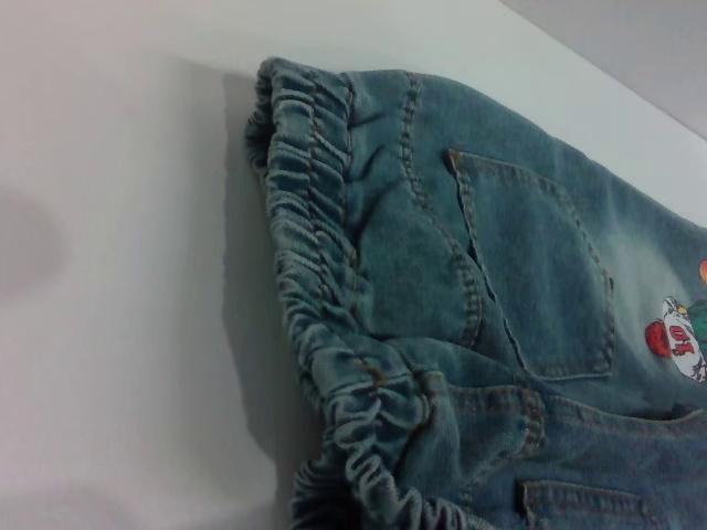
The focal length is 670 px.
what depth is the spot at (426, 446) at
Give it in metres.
Roughly 0.244 m from the viewpoint.
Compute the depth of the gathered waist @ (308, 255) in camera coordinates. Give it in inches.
Looks like 10.1 in.
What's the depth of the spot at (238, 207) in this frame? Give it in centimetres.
I'd estimate 26.6 cm.
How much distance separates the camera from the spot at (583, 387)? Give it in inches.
The depth is 14.7 in.
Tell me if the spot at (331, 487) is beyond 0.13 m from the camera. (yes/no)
Yes.
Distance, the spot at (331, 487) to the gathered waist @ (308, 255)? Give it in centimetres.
Roughly 8.5 cm in a straight line.
